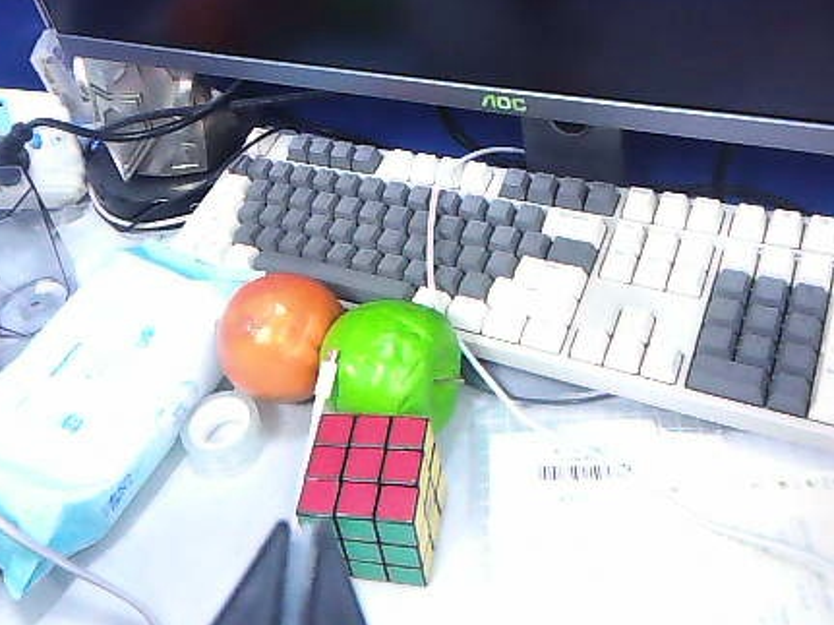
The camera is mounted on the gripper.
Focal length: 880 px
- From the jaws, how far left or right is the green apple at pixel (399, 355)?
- Right: 1.2 cm.
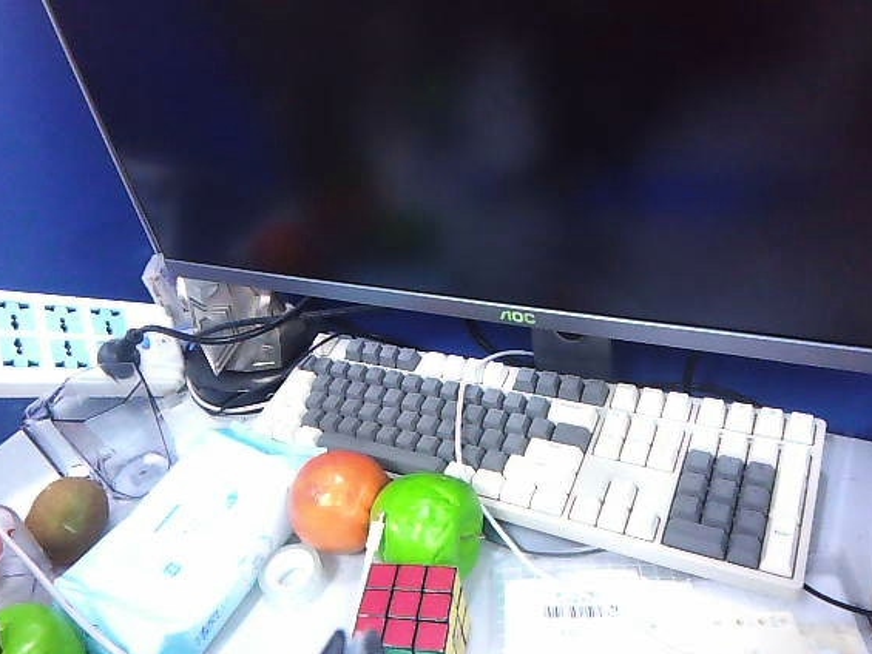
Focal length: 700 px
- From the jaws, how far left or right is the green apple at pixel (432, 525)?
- Right: 1.2 cm.
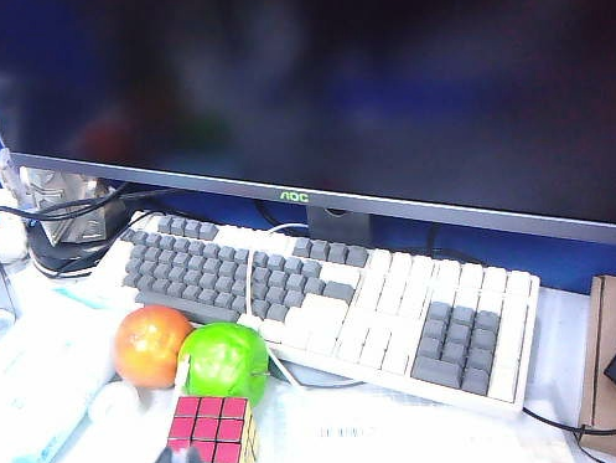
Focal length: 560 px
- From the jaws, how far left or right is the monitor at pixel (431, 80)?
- Right: 12.5 cm.
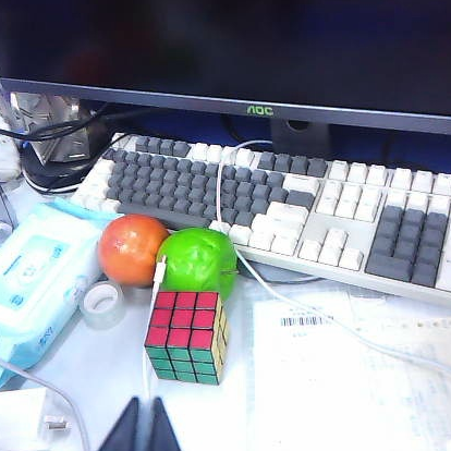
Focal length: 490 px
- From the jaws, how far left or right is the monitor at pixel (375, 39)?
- Right: 13.0 cm.
